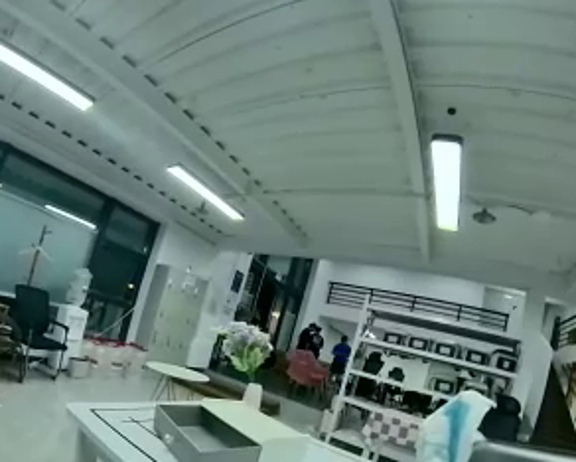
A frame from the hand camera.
### What's the distance between pixel <367, 76> and pixel <95, 251> (feet)?
12.3 feet

### depth of pixel <367, 76>
Give it in feet.
6.2 feet

### If I'm looking through this camera, how far away is pixel <68, 172> (feet)?
11.4 feet

### Is the gap between the camera and pixel <306, 172> smaller than 21 feet?
yes

### How far away from the viewer does pixel <95, 251> sit (feet)?
12.1 feet

